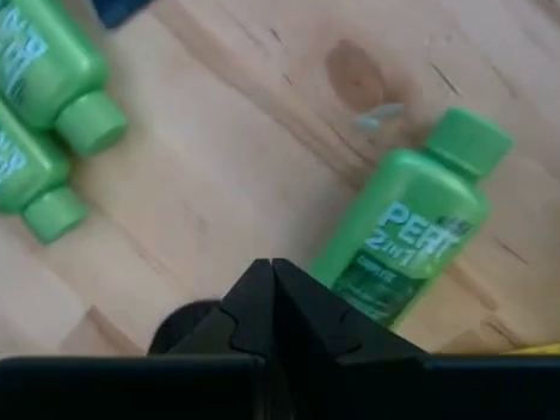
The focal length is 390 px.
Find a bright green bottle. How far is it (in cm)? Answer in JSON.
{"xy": [418, 212], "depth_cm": 12.2}
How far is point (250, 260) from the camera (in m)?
0.166
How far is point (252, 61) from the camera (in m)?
0.143
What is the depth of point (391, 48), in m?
0.134
